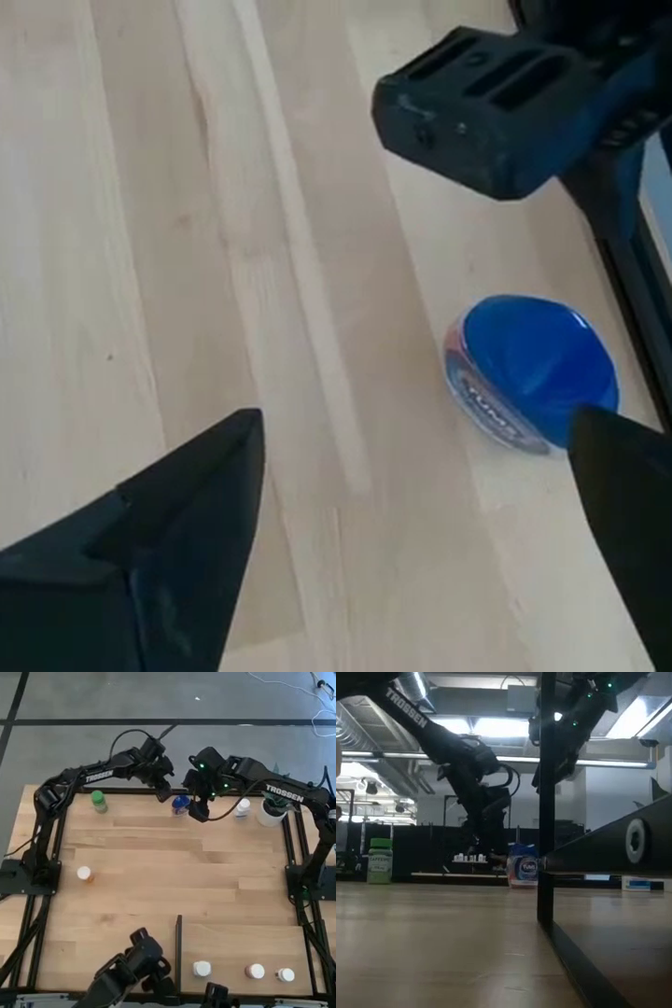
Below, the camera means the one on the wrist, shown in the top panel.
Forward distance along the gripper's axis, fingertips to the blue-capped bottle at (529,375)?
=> 9.5 cm
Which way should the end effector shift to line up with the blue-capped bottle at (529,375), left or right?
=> right
